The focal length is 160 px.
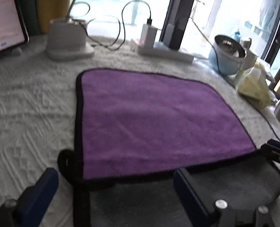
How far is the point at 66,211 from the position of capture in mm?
107

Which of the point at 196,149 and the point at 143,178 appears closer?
the point at 143,178

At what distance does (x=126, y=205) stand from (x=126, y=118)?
0.109 metres

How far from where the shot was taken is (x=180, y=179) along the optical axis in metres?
0.099

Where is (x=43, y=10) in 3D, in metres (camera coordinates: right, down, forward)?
(-0.238, -0.285, 0.313)

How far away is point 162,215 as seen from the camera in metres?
0.122

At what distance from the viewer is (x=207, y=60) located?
55.7 cm

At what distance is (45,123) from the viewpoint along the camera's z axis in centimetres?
16.7

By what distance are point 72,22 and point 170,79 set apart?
24.2cm

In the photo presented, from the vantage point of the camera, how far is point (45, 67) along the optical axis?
25.8cm

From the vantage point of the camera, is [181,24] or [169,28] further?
[181,24]

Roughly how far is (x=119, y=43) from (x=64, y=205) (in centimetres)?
42.5

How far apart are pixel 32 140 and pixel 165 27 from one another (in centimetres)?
63.5

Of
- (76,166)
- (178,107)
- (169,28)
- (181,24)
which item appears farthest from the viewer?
(181,24)

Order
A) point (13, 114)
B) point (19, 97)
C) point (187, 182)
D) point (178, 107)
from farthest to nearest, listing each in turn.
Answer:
point (178, 107) > point (19, 97) > point (13, 114) > point (187, 182)

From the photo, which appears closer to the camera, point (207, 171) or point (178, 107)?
point (207, 171)

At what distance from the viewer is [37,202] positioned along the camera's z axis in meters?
0.064

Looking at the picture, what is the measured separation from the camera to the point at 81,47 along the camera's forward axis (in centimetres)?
33.4

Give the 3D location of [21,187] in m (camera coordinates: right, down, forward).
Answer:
(-0.104, 0.066, 0.106)

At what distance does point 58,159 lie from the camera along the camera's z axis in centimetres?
13.8

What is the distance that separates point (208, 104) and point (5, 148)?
1.065ft

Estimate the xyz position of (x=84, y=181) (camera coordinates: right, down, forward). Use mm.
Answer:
(-46, 59, 125)

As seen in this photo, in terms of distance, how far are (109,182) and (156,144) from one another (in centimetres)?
7.3
